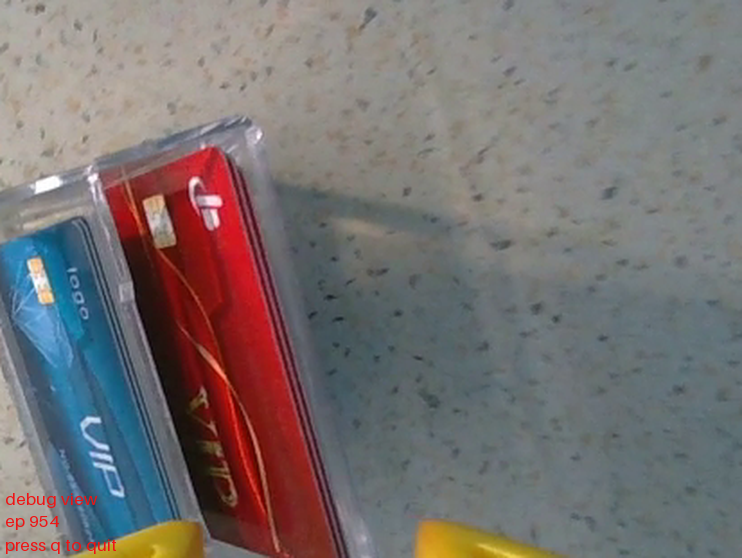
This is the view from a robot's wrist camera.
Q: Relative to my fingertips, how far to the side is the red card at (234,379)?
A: left: 1.5 cm
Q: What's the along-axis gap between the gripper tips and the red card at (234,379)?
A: approx. 5.4 cm
